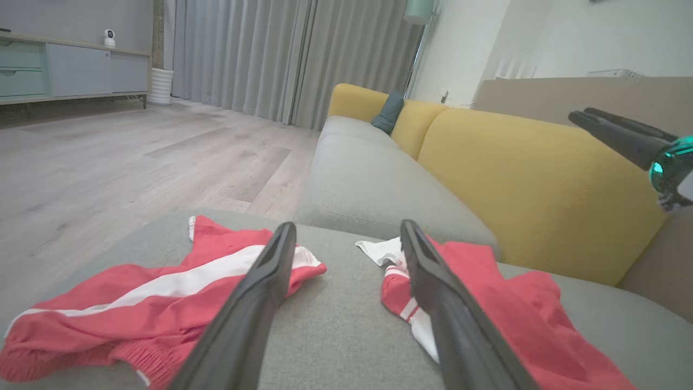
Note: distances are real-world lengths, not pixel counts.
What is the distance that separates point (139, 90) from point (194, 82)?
48.39 inches

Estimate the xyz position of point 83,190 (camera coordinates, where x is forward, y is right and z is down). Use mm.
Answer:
(1031, -1070, -66)

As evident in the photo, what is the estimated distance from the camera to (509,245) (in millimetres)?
743

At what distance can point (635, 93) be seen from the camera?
0.78 metres

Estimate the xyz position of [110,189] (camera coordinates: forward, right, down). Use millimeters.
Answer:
(1083, -995, -73)

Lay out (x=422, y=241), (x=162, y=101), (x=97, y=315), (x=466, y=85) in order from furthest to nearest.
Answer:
(x=162, y=101)
(x=466, y=85)
(x=97, y=315)
(x=422, y=241)

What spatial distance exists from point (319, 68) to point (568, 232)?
3463mm

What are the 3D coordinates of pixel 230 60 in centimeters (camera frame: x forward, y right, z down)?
(332.1, -147.2, -186.7)

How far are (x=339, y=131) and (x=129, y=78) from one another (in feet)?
6.37

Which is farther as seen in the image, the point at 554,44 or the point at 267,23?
the point at 267,23

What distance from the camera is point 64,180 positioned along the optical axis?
41.73 inches

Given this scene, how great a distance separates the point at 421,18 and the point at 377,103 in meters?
1.08

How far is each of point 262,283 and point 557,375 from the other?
316 mm

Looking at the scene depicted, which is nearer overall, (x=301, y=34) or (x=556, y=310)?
(x=556, y=310)

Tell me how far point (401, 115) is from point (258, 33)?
230.4 cm

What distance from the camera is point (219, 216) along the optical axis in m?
0.45

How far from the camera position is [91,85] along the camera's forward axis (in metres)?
1.82

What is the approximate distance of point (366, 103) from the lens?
269.5 centimetres

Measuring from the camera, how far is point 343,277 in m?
0.35

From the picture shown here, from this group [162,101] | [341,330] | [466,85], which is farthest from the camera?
[162,101]

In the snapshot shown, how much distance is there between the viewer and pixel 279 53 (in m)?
3.31

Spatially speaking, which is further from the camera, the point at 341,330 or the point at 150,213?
the point at 150,213

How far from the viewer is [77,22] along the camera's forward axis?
1.95 metres
